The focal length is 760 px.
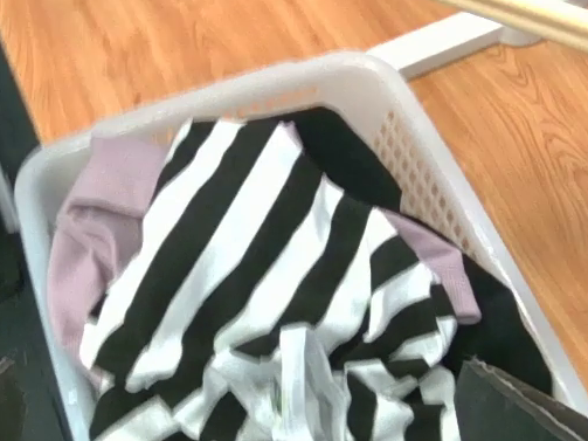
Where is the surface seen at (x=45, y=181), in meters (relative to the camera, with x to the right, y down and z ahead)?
(-0.161, -0.025, 0.478)

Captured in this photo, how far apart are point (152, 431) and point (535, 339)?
0.710 ft

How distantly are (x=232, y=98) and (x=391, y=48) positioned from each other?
188mm

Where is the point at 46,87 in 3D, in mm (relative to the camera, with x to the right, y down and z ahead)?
(-213, -114, 644)

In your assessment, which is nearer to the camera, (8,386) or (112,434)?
(8,386)

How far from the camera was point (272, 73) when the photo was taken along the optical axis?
0.52 metres

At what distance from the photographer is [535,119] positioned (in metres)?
0.63

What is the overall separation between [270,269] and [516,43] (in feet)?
1.26

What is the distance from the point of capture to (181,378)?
1.225 feet

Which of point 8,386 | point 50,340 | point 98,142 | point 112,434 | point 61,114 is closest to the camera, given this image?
point 8,386

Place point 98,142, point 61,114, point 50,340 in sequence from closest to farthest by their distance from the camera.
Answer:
point 50,340 → point 98,142 → point 61,114

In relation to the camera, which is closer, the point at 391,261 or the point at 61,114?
the point at 391,261

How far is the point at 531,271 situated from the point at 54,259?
339 millimetres

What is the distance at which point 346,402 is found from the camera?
386mm

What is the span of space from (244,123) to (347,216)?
7.5cm

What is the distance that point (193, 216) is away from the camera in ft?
1.22

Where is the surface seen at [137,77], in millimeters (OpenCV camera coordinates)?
(-135, -121, 648)

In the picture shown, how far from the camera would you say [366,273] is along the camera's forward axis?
0.40 m

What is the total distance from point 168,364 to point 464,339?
160 millimetres

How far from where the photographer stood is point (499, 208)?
58.9cm

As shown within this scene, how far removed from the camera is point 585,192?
59.7cm

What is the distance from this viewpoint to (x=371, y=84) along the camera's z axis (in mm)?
524

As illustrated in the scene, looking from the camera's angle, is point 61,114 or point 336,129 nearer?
point 336,129
